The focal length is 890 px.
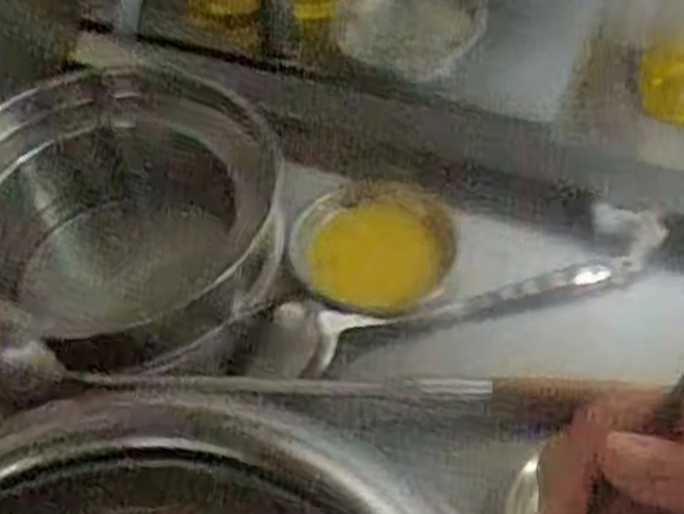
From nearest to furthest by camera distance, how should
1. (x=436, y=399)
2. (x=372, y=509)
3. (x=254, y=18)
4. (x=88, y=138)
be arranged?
(x=372, y=509) → (x=436, y=399) → (x=88, y=138) → (x=254, y=18)

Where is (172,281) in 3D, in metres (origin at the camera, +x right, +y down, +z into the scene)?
(-0.169, 0.024, 0.879)

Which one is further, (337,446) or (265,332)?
(265,332)

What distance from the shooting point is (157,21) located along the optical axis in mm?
963

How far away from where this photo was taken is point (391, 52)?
998 mm

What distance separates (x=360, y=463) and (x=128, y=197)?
389 mm

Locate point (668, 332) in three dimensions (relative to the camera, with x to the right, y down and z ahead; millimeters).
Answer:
(276, 64, 761)

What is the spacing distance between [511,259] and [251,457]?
333mm

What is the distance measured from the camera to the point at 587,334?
750mm

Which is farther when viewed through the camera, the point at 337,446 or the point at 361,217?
the point at 361,217

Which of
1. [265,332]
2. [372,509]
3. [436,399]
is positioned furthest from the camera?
[265,332]

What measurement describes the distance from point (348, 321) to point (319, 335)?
0.027 metres

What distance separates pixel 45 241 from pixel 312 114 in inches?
11.12

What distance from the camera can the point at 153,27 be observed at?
0.971 m

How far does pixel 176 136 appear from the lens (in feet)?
2.769

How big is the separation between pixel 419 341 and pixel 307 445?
184mm

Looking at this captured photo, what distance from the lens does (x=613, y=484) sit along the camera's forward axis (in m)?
0.289

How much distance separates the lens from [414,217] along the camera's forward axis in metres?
0.790

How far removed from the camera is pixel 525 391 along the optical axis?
659mm

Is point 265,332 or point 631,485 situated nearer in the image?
point 631,485

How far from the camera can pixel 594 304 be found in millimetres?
756

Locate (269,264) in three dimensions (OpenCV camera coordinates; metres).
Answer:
(-0.060, 0.006, 0.732)

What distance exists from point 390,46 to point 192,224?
11.63 inches
